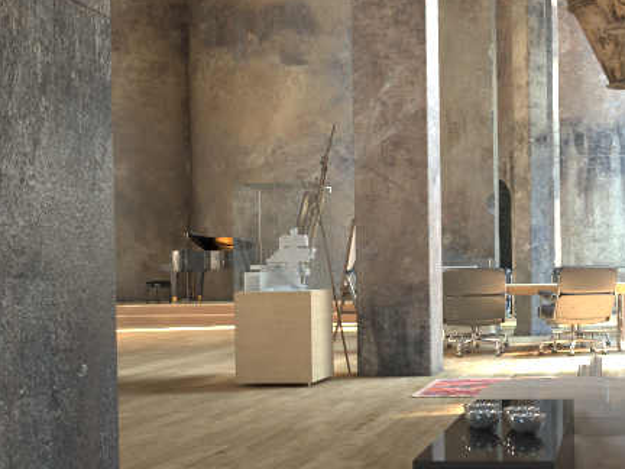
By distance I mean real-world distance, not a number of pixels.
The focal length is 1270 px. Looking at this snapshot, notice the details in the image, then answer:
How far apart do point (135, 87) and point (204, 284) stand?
13.5ft

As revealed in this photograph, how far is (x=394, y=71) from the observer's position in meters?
10.5

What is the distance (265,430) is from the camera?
23.1ft

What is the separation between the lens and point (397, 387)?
942cm

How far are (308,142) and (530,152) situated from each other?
8802 millimetres

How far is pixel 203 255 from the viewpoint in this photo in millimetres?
23339

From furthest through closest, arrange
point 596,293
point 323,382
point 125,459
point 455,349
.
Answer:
point 455,349, point 596,293, point 323,382, point 125,459

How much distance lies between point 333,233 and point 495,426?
20.5 meters

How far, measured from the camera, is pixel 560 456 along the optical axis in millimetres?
3550

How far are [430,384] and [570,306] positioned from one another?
3173 millimetres

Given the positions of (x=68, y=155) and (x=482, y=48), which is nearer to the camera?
(x=68, y=155)

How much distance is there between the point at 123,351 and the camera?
14.8 metres

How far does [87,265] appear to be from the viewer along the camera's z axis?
3759 mm

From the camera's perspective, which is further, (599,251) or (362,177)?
(599,251)

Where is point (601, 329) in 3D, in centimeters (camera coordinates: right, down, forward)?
(404, 133, 1749)

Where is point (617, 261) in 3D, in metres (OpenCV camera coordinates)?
(5.63, 0.49, 23.09)

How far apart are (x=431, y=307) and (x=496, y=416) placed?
6592 millimetres

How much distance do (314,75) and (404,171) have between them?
14.3 meters

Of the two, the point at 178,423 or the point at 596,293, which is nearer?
the point at 178,423

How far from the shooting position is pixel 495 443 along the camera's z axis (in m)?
3.55

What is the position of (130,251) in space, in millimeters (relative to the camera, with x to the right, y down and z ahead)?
(-3542, 347, 25865)

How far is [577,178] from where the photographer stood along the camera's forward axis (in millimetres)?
23231

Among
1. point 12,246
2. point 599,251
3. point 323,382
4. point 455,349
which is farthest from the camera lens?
point 599,251
